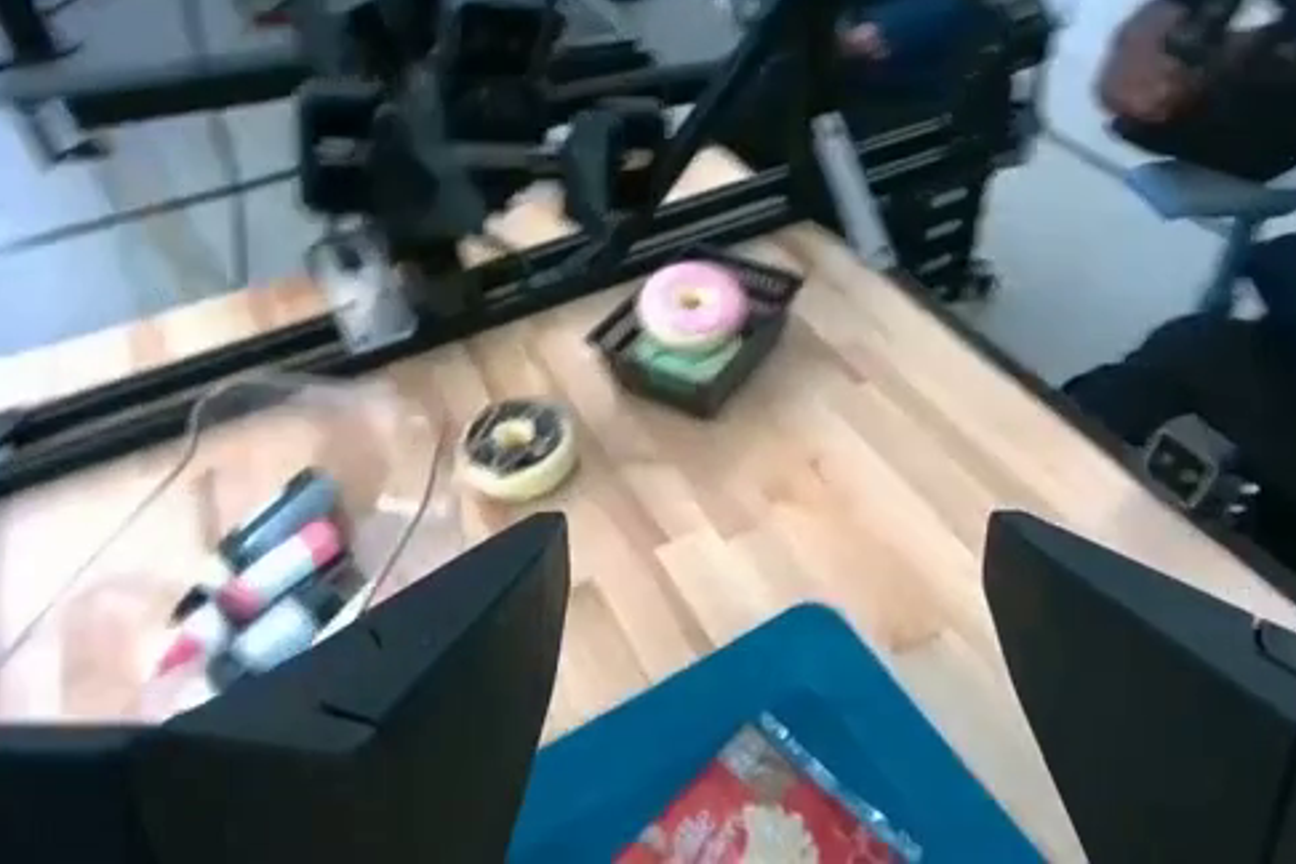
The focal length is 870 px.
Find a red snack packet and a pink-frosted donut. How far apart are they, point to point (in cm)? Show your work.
Red snack packet: at (764, 812), depth: about 42.6 cm
Pink-frosted donut: at (692, 305), depth: about 66.7 cm
Difference in the image plane: about 27.8 cm
Depth difference = 66.7 - 42.6 = 24.1 cm
Total distance = sqrt(difference in the image plane^2 + depth difference^2) = sqrt(27.8^2 + 24.1^2) = 36.8 cm
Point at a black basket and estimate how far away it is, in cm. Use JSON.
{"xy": [769, 286], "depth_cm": 70.5}
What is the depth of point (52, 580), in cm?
56.6
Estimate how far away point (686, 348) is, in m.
0.641
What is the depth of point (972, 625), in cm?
52.2
